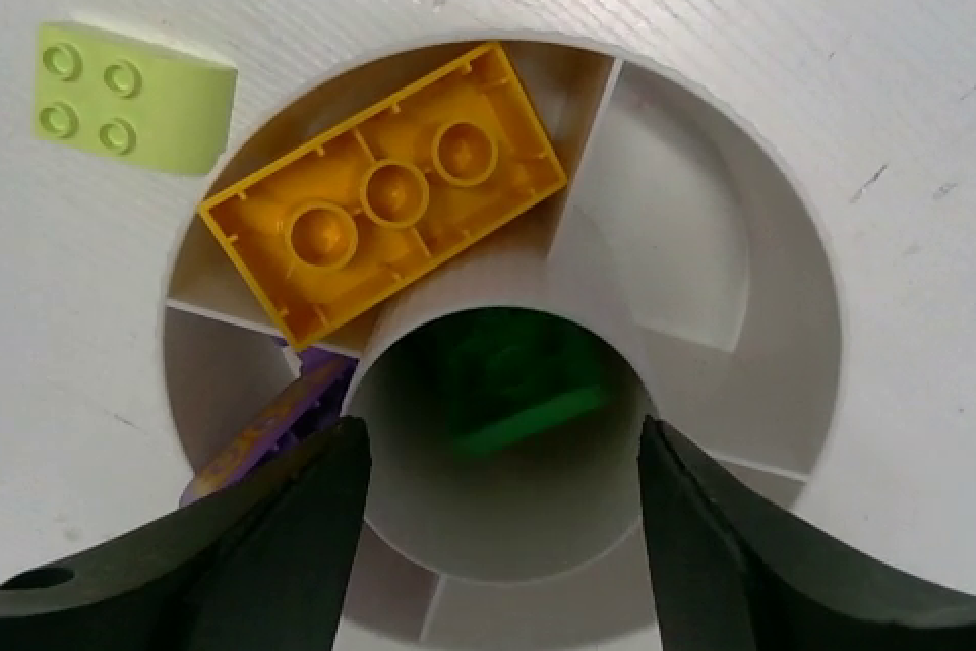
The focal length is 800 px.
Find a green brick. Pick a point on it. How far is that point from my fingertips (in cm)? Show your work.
Where the fingertips would meet: pixel (501, 436), depth ≈ 14.9 cm
Green brick: pixel (116, 96), depth ≈ 21.6 cm
Forward = object depth - fingertip depth = 21.6 - 14.9 = 6.7 cm
Right of the fingertips ≈ -10.8 cm
Down from the fingertips ≈ -8.5 cm
Total distance = √(forward² + right² + down²) = √(6.7² + (-10.8)² + (-8.5)²) = 15.3 cm
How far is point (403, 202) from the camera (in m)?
0.153
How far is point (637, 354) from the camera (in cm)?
14.6
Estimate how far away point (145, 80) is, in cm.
21.7
